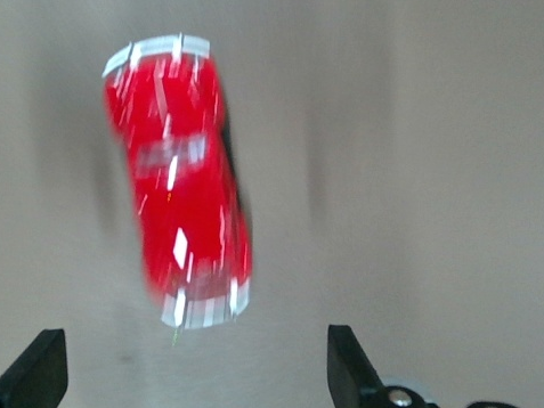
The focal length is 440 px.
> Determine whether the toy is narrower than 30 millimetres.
Nope
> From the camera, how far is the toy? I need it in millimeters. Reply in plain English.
Close to 173 millimetres.
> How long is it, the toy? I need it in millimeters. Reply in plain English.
About 133 millimetres.
